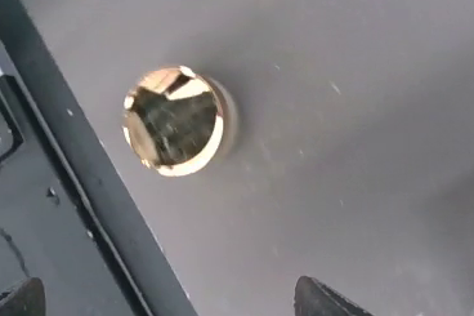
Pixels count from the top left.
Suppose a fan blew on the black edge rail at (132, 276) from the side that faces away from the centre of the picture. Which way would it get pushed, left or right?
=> Right
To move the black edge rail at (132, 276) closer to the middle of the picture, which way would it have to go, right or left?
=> Right
